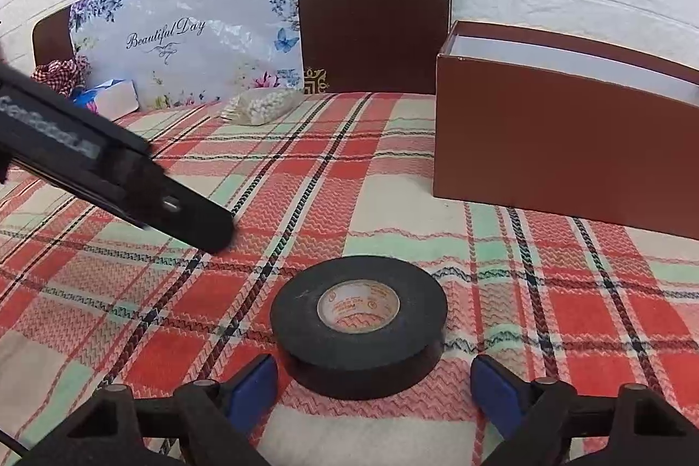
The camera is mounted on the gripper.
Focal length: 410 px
Of the black tape roll and the brown box, the more distant from the viewpoint is the brown box.
The black tape roll measures 67mm across.
The camera sees the cloth located at (62, 299) at a depth of 204mm.
